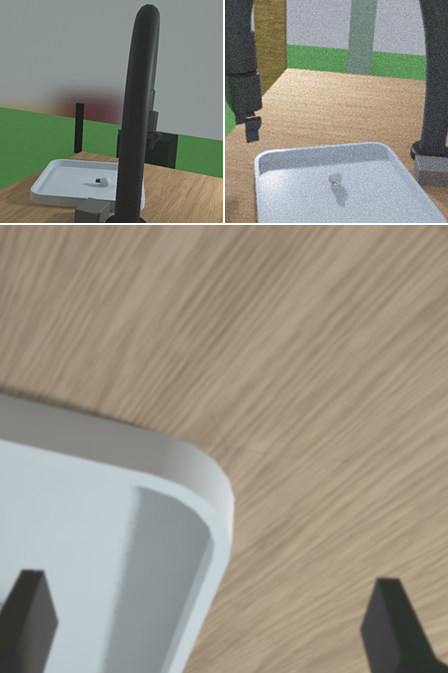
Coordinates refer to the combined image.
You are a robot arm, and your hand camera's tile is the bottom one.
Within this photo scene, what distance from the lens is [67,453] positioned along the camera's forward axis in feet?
0.57

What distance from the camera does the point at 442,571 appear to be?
0.24 metres

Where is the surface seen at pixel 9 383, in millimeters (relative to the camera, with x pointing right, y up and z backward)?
(-81, 25, -187)

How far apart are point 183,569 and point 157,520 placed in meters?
0.04

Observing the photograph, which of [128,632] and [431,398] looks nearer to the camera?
[431,398]

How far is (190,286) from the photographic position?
0.16 meters

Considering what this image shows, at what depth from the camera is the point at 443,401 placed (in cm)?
18.1

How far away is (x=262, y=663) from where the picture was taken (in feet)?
0.98

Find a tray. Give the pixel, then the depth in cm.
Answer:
(52, 523), 22.9 cm

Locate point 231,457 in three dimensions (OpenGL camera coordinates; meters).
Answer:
(0.003, -0.004, -0.203)

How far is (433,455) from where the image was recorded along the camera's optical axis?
7.74 inches

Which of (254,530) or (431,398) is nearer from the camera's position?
(431,398)

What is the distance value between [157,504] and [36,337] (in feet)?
0.28

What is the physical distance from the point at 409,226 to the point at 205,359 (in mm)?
74

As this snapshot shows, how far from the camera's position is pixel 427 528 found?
8.71 inches

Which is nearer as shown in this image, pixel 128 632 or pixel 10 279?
pixel 10 279

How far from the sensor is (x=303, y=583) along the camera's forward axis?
0.821 ft

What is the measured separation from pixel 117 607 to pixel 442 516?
16.8 centimetres
